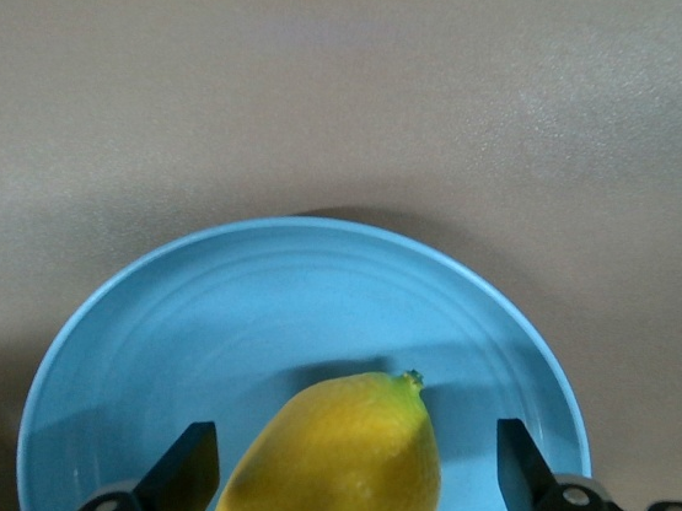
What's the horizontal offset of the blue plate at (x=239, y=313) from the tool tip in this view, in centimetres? That's 4.4 cm to the left.
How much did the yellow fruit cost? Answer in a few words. I can't tell from the photo.
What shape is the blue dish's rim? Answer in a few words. Round, like a circle.
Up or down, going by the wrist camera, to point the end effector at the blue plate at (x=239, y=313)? Move up in the image.
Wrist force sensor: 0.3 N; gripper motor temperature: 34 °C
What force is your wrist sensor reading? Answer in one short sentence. My wrist force sensor reads 0.3 N.
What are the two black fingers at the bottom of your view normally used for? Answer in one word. Gripping
